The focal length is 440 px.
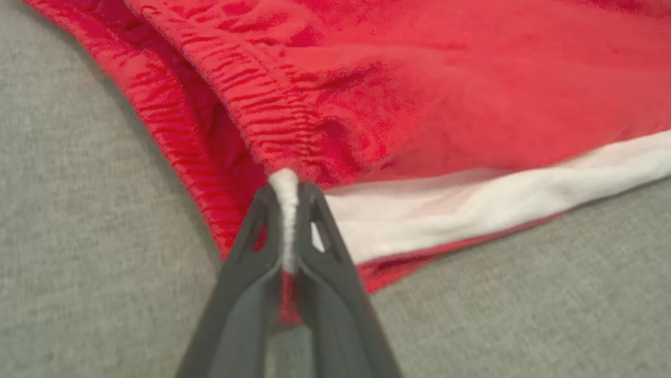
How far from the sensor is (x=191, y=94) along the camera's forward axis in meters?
0.130

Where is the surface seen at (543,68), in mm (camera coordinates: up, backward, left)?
(52, -197, -88)

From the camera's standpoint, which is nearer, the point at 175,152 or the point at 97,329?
the point at 97,329

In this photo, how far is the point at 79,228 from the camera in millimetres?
97

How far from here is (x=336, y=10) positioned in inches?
6.69

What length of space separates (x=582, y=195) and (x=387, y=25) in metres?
0.096

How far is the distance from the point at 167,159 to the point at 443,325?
0.276 feet

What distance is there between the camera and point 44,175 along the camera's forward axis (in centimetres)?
10.2

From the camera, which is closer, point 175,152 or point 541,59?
point 175,152

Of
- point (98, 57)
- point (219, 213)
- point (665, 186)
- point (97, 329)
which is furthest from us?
point (665, 186)

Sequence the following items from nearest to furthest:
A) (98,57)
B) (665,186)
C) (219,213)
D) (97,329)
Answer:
(97,329) → (219,213) → (98,57) → (665,186)

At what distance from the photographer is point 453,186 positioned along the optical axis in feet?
0.487

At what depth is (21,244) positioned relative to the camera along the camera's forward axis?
0.297ft

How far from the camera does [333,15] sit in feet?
0.556

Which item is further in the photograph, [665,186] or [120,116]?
[665,186]

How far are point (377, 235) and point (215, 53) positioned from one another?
0.070 metres

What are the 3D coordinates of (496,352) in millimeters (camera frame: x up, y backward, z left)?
(-41, -117, -40)

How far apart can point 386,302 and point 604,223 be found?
0.094 m

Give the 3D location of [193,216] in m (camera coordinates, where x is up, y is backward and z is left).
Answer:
(-0.007, -0.110, 0.037)

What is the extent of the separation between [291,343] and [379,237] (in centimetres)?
3.9

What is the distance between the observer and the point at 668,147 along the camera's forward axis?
201mm

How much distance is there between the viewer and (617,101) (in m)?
0.196

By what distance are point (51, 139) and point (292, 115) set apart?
6.7 cm
